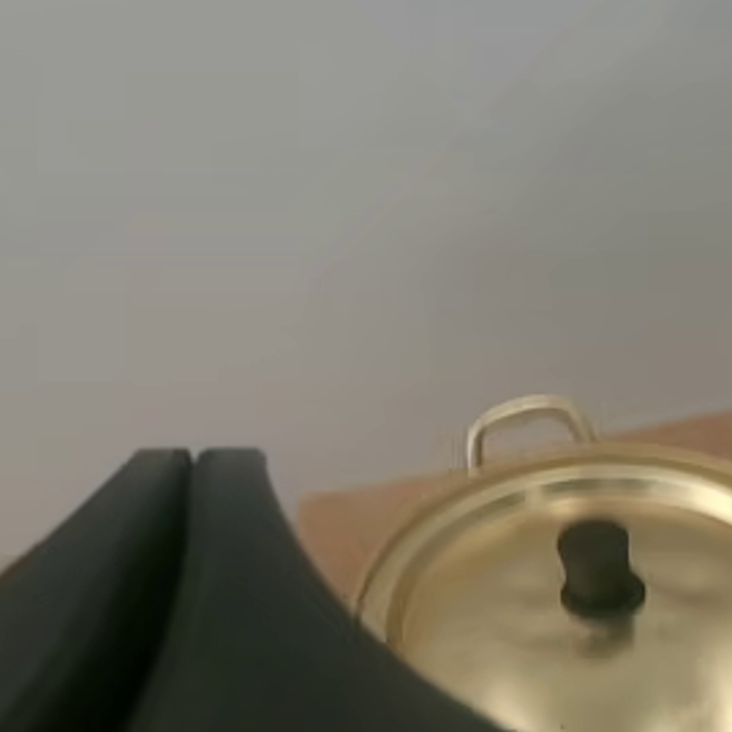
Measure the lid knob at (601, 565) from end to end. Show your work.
Real size: about 3.2 cm
Edge pixels: (599, 520), (605, 618)
Size in pixels = sqrt((605 - 599)^2 + (618 - 520)^2) = 98 px
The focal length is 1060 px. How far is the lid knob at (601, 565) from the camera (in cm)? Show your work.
Depth = focal length * real size / size in pixels = 1060 * 3.2 / 98 = 34.6 cm
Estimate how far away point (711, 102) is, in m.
0.496
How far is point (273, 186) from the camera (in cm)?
50.5
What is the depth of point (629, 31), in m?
0.482
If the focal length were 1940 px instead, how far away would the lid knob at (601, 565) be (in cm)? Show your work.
Depth = focal length * real size / size in pixels = 1940 * 3.2 / 98 = 63.3 cm
